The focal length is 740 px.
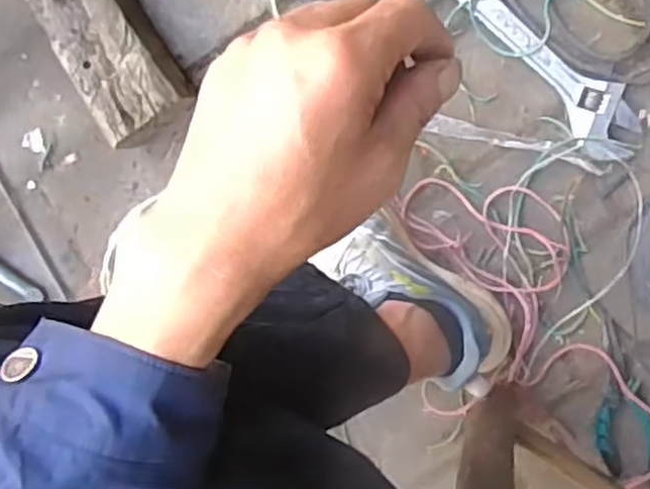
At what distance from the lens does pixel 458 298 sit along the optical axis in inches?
26.62

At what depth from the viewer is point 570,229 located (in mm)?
725

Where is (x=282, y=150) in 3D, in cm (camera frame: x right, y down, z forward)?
(-1.5, -3.4, 26.6)

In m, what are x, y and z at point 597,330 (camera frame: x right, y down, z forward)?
(0.279, 0.088, 0.730)

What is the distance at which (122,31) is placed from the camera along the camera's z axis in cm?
74.0

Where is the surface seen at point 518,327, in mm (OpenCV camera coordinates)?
(197, 85, 735)

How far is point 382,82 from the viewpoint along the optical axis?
0.28 metres

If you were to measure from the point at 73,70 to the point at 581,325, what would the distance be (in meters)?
0.57

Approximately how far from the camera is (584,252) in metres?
0.73

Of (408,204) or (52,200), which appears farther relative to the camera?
(52,200)

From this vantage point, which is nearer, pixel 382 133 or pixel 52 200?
pixel 382 133

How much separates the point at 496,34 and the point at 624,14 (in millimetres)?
127

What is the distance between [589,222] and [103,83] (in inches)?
19.83

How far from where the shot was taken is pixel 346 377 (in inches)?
21.19

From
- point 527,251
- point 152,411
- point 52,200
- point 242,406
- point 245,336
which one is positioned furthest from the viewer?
point 52,200

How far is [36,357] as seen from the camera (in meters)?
0.30

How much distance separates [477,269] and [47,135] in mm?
490

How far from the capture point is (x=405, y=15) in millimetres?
285

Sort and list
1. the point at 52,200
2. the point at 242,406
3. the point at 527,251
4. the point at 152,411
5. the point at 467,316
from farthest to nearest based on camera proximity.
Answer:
1. the point at 52,200
2. the point at 527,251
3. the point at 467,316
4. the point at 242,406
5. the point at 152,411

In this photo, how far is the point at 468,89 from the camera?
73.8cm

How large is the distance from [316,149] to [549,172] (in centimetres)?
51.5

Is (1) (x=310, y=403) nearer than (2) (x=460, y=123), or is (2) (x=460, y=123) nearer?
(1) (x=310, y=403)

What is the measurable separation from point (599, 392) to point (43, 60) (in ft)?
2.28
